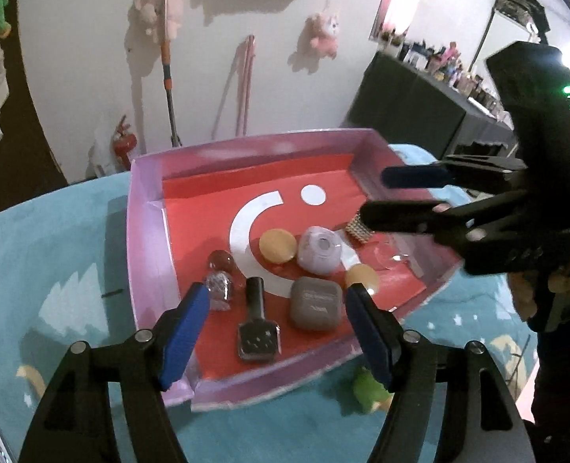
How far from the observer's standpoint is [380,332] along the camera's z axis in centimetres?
7.8

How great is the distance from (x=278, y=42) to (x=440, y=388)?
51.17 inches

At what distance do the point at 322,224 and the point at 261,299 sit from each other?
0.12m

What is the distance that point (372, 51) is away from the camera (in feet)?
3.57

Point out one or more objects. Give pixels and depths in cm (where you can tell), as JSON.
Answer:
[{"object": "dark red ball", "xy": [221, 259], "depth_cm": 21.3}, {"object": "shallow box", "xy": [148, 225]}, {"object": "teal cloth", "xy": [42, 272]}, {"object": "nail polish bottle", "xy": [256, 320], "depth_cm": 18.9}, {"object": "grey case", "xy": [316, 303], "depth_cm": 20.8}]

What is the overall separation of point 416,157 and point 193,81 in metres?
1.00

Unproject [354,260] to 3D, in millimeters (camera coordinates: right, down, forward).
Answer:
(78, 33, 265)

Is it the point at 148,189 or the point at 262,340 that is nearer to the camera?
the point at 262,340

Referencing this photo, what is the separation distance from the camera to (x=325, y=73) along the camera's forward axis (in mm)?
1147

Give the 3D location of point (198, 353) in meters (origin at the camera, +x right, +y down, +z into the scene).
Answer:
(-0.073, 0.105, 0.180)

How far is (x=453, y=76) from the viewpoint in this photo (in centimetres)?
109.8

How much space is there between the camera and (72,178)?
0.96 m

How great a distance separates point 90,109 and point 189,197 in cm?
105.3

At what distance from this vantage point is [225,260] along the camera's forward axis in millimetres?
214

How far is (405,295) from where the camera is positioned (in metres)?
0.25

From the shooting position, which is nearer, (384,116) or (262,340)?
(262,340)

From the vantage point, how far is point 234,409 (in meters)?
0.16

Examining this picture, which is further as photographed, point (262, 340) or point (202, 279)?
point (202, 279)
